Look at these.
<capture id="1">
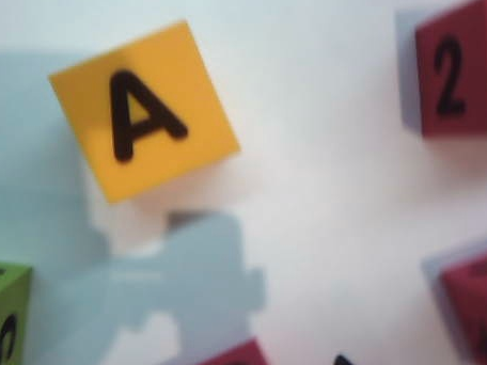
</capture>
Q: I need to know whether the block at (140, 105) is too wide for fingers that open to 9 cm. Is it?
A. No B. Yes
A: A
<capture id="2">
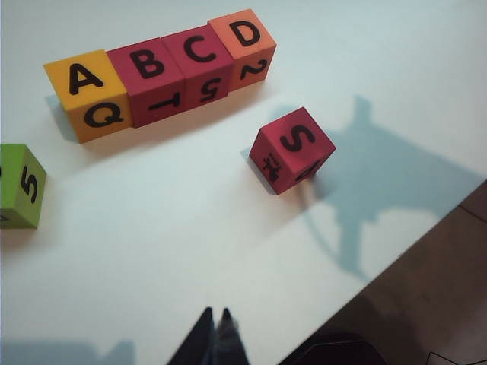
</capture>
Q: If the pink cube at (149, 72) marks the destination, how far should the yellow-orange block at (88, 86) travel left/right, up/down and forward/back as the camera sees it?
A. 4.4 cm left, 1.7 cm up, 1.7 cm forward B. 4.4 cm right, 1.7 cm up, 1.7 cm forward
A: B
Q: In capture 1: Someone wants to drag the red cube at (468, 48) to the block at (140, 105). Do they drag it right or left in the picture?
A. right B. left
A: B
